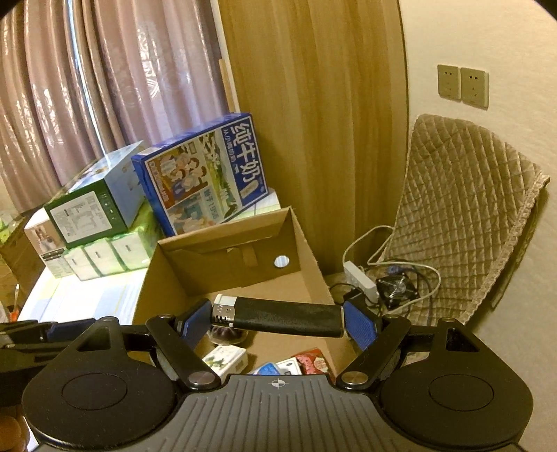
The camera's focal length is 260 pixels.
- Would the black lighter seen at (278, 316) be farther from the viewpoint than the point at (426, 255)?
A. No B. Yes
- A.
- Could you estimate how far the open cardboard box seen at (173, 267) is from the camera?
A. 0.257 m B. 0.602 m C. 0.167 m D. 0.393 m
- D.
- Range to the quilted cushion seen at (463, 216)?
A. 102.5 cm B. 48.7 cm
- B.
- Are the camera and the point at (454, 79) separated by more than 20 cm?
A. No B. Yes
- B.
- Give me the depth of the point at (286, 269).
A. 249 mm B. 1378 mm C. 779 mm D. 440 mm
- D.
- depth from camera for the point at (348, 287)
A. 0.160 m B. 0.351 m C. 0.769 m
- C.
